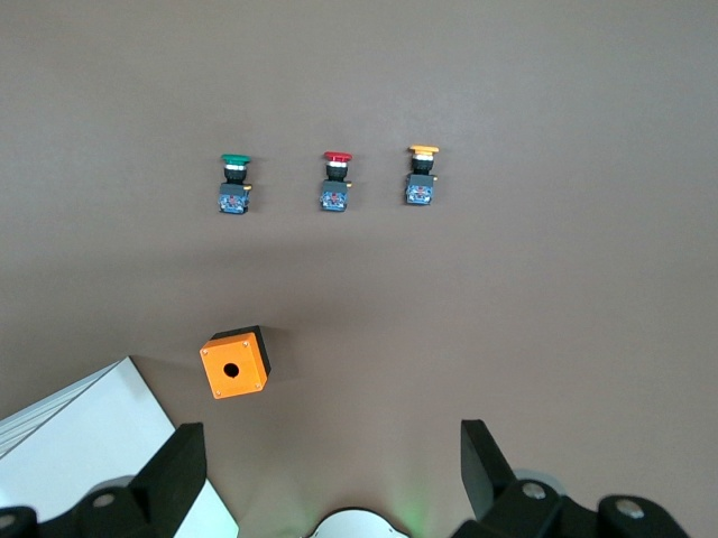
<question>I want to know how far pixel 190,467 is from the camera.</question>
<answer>Close to 13.7 centimetres.</answer>
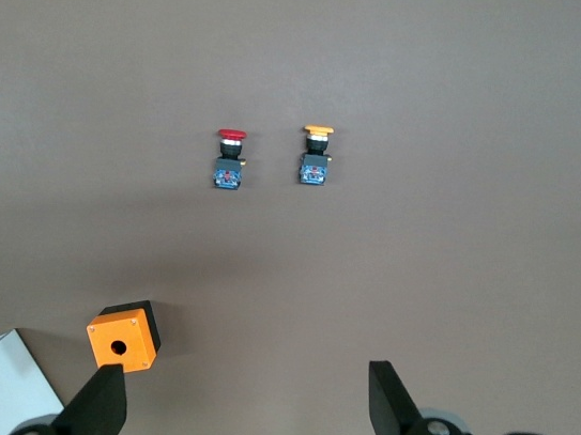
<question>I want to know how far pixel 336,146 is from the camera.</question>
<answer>Close to 57.8 centimetres.</answer>
